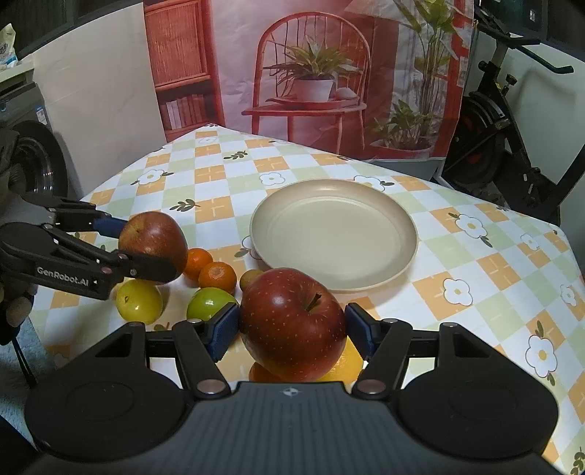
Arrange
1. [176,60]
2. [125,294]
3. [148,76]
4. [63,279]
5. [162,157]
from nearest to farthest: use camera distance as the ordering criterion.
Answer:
[63,279]
[125,294]
[162,157]
[176,60]
[148,76]

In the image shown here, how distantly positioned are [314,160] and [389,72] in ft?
2.229

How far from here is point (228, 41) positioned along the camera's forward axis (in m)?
0.657

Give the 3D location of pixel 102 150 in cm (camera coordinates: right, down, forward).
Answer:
(-89.7, -43.0, 102.3)

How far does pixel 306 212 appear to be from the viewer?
1.173 feet

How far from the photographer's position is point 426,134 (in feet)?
3.417

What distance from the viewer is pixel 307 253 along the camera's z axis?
0.307 metres

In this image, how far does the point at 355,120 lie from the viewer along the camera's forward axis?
949 mm

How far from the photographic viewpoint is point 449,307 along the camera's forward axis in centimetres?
24.9

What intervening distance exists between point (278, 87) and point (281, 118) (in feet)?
0.390

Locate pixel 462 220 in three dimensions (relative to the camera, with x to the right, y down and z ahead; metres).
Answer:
(0.261, -0.031, 0.356)

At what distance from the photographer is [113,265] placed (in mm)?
147

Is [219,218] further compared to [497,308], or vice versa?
[219,218]

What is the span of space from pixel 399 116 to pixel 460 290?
933 millimetres

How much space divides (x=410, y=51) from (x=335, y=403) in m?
1.134

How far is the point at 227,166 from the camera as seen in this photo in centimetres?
47.6

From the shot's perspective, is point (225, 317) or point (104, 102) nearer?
point (225, 317)

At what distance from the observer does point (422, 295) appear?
0.864ft

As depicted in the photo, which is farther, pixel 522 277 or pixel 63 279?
pixel 522 277

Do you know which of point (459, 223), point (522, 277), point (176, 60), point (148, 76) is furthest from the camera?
point (148, 76)

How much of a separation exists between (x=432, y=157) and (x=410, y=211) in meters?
0.978

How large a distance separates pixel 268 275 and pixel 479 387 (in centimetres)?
10.8

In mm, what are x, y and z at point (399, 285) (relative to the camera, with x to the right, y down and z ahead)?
(116, 48, 274)
